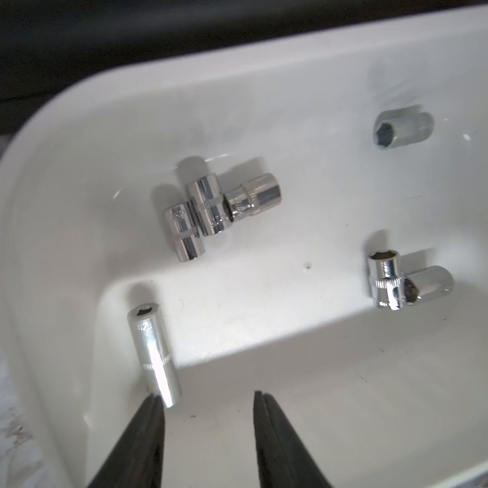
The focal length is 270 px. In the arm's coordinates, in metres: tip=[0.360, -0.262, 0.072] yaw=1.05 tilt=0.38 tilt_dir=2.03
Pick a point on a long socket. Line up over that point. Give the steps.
Long socket: at (154, 355)
Spot straight below the gripper: (188, 334)
Gap right in the image ~ -0.018 m
Gap up in the image ~ -0.005 m
Image right, in the arm's axes = (cos(yaw), sin(yaw)) = (cos(1.05), sin(1.05)) = (0.498, 0.867)
Image up, in the arm's axes = (-sin(yaw), cos(yaw)) = (-0.867, 0.498)
Move = gap right * image right + gap up * image up = -0.018 * (0.498, 0.867) + (-0.005) * (-0.867, 0.498) = (-0.005, -0.018) m
Target = tip + move = (0.360, -0.262) + (-0.005, -0.018) = (0.355, -0.280) m
Distance to move = sqrt((-0.005)**2 + (-0.018)**2) = 0.019 m
Lined up to begin with (within 0.02 m)? 0.019 < 0.02, so yes
